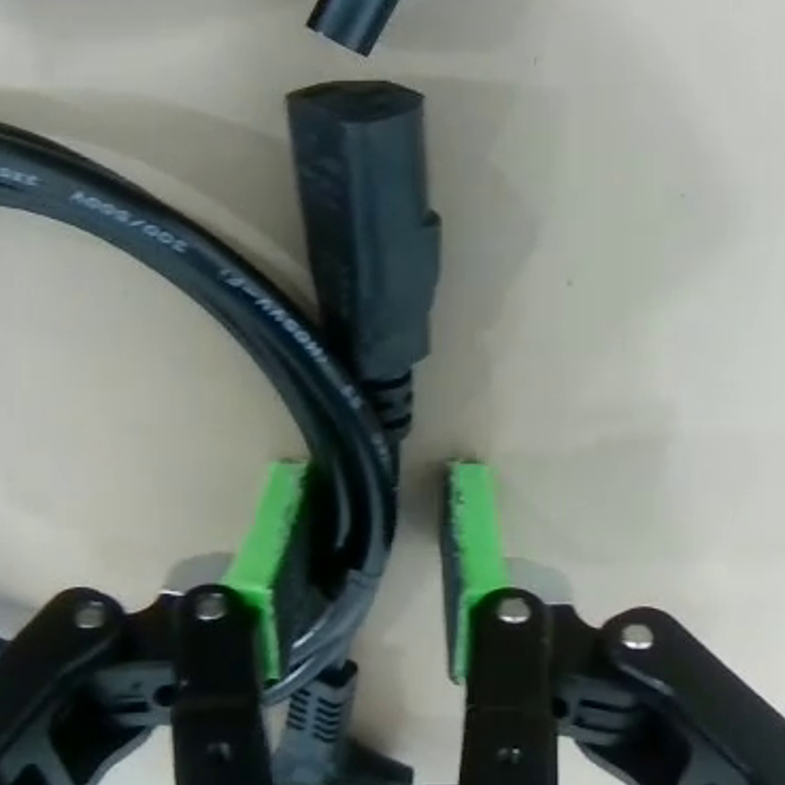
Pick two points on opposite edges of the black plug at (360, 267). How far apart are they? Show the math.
Physical size ≈ 2.1 cm
Edges: (313, 274), (439, 256)
Size in the image = sqrt((439 - 313)^2 + (274 - 256)^2) = 127 px
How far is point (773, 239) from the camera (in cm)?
14.3
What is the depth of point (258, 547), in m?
0.111
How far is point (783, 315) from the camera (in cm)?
15.0
